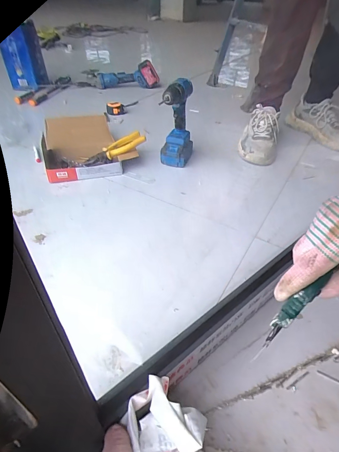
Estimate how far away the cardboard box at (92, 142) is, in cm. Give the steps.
Opposite edges: (40, 152), (138, 152)
Physical size ≈ 31.4 cm
Size in the image = 138 - 40 = 98 px
Focal length ≈ 280 px
Depth = focal length · physical size / size in the image = 280 · 31.4 / 98 = 89.7 cm
